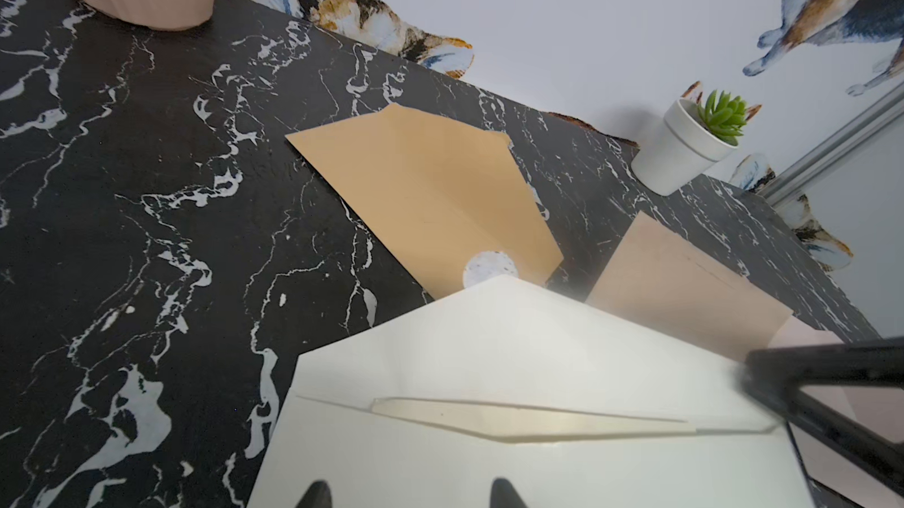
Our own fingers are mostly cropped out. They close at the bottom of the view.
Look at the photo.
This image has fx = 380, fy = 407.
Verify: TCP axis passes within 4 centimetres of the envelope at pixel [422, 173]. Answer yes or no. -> Yes.
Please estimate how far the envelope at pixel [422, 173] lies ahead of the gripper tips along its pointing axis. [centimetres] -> 28.3 centimetres.
